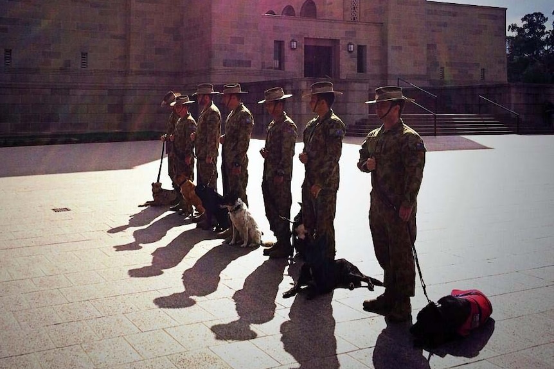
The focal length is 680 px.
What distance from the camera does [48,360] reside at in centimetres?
505

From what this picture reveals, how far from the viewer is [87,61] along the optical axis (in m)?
34.7

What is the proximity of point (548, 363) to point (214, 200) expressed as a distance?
602cm

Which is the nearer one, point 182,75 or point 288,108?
point 288,108

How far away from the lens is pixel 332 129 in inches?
281

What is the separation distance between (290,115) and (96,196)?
15573mm

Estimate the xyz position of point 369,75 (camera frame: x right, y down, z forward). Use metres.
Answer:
(5.42, -6.42, 39.81)

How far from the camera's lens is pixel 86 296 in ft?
22.1

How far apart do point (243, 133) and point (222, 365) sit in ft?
16.7

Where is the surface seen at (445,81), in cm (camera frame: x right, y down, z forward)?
(1088, -666, 4388)

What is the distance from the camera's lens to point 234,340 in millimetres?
5516

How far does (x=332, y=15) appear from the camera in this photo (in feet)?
151

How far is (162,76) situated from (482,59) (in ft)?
72.5

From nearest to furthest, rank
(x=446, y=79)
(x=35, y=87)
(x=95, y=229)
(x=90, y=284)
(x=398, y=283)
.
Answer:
(x=398, y=283) → (x=90, y=284) → (x=95, y=229) → (x=35, y=87) → (x=446, y=79)

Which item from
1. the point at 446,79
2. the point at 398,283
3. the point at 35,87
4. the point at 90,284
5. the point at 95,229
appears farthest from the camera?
the point at 446,79

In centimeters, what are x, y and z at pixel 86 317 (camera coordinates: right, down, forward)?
(-171, 119, 607)

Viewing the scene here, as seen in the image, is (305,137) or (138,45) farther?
(138,45)

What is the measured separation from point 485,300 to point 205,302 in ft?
8.50

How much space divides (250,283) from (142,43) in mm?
30271

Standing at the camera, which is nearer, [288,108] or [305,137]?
[305,137]

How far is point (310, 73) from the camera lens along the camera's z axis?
38781 millimetres

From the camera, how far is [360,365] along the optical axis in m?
5.00

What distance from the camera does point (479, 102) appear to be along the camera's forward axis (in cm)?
3428
